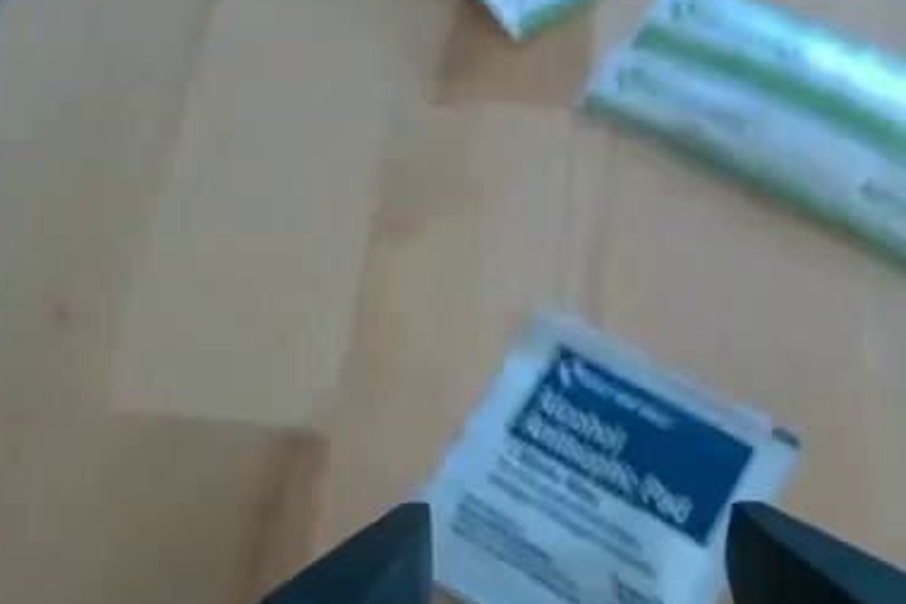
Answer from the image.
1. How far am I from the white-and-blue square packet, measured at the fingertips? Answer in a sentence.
The white-and-blue square packet sits 1.3 cm from the gripper's fingertips.
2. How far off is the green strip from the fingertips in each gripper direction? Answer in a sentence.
Expressed in the hand's own frame, the displacement to the green strip is 5.2 cm to the right, 5.3 cm up and 5.6 cm forward.
